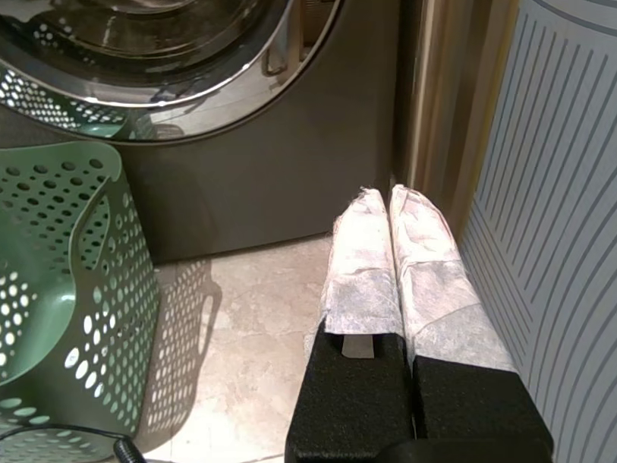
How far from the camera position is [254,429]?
0.734 meters

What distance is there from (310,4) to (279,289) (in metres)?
0.484

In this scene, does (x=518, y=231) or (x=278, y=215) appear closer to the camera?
(x=518, y=231)

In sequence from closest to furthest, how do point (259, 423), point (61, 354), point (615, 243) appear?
1. point (615, 243)
2. point (61, 354)
3. point (259, 423)

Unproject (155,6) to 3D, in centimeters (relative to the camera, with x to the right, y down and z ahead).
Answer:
(-18.2, -27.1, 59.7)

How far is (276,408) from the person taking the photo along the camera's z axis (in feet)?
2.464

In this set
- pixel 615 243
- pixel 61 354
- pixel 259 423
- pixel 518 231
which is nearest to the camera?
pixel 615 243

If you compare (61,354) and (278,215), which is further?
(278,215)

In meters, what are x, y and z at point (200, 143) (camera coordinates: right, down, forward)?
(-0.158, -0.132, 0.741)

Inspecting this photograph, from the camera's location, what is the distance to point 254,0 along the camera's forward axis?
60.8 cm

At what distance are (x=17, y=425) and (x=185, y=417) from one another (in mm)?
248

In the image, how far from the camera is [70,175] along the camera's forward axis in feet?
2.455

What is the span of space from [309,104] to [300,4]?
0.150m

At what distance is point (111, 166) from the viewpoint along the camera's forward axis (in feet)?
2.394

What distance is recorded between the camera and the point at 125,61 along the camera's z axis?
64.5cm

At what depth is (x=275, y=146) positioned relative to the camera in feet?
2.527

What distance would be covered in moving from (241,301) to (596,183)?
27.88 inches

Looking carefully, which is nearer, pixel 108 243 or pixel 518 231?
pixel 518 231

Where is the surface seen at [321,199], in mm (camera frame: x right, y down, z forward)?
(25, -58, 877)

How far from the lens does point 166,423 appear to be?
0.760 metres

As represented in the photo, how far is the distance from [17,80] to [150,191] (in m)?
0.239

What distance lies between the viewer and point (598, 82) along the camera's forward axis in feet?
0.767

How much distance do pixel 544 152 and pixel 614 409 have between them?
154 millimetres
